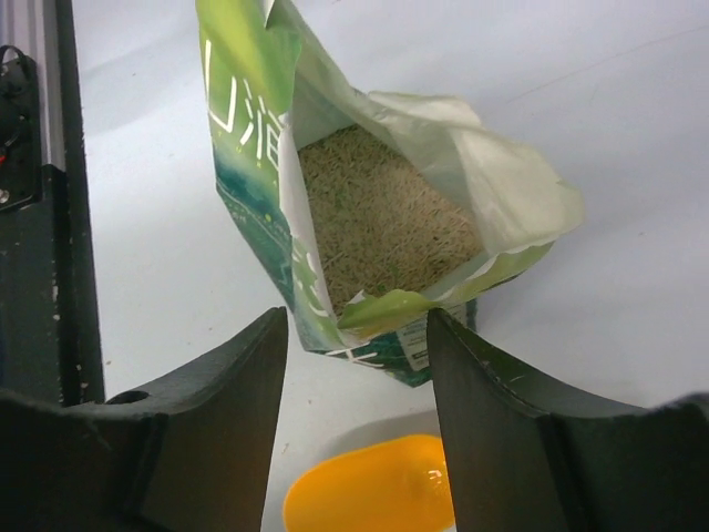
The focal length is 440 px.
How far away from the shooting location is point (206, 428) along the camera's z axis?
0.245 feet

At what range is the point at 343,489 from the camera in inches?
11.97

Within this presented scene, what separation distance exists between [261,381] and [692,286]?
13.24 inches

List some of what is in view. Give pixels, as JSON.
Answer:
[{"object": "bag", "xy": [249, 166]}]

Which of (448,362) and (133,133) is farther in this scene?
(133,133)

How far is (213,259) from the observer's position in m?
0.399

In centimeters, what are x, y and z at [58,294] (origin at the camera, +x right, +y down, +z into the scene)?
(-29.4, 2.5, 41.8)

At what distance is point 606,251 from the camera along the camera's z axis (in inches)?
13.09

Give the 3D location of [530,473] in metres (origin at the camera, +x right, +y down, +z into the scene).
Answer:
(0.025, 0.030, 0.062)

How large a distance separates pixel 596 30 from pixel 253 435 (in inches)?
17.86

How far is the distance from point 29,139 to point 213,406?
0.546 meters

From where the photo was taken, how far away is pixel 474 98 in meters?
0.393

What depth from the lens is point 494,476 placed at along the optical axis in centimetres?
7.8

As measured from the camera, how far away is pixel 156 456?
5.7cm

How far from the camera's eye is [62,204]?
456mm

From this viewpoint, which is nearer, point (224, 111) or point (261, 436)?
point (261, 436)

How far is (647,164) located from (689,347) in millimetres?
146
